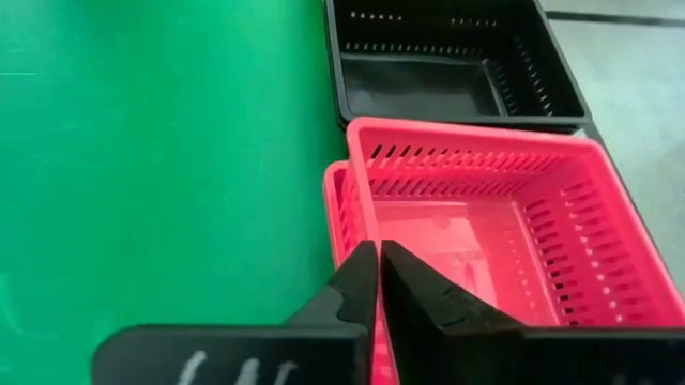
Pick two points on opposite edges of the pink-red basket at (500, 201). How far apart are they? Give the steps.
Real size: about 15.0 cm
Edges: (327, 207), (649, 240)
Apparent size = sqrt((649 - 327)^2 + (240 - 207)^2) = 324 px
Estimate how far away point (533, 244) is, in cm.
21.2
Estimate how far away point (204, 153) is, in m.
0.220
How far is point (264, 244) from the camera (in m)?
0.201
